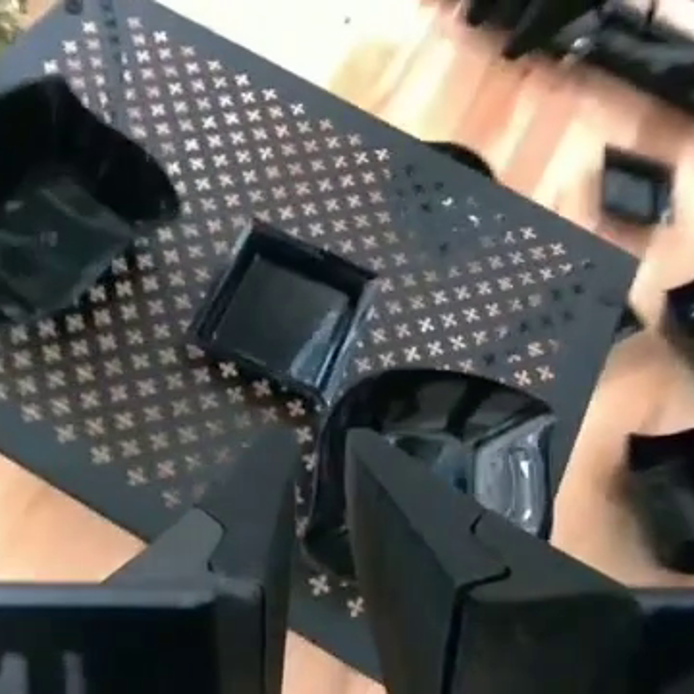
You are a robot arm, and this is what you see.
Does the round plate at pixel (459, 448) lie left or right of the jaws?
right
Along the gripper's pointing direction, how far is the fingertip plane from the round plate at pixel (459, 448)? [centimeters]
approx. 11.4 cm
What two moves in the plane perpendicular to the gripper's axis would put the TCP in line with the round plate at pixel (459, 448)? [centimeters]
right 6.2 cm, then down 6.0 cm
